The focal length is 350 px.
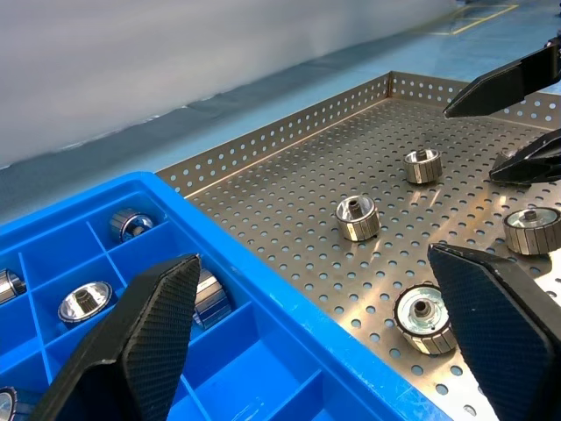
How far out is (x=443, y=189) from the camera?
13.09 inches

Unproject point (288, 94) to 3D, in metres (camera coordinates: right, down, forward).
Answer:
(0.014, -0.219, 0.618)

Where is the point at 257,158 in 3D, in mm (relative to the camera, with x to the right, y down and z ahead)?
(-29, -71, 427)

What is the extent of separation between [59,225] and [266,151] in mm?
243

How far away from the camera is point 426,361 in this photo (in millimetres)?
201

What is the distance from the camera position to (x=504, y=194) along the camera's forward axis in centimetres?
31.3

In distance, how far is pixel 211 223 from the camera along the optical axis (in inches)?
9.14

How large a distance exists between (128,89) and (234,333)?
0.529 meters

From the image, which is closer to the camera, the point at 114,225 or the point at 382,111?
the point at 114,225

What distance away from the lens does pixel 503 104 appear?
0.798 ft

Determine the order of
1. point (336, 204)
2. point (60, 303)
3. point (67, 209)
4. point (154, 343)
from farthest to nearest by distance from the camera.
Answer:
point (336, 204), point (67, 209), point (60, 303), point (154, 343)

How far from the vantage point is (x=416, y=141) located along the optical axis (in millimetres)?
411

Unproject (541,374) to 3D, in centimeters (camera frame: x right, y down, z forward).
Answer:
(4.7, 2.8, 6.1)

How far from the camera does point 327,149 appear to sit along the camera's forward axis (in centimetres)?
42.6

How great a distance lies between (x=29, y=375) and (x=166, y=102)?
54.0 cm

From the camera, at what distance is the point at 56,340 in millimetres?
193

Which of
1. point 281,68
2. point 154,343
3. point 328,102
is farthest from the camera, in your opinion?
point 281,68

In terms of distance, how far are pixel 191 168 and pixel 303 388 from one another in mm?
287

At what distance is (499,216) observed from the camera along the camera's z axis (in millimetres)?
294

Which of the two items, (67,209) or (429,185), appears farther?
(429,185)

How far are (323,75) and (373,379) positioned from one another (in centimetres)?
64.5

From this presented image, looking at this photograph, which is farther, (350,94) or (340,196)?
(350,94)

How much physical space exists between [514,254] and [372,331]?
0.434 ft
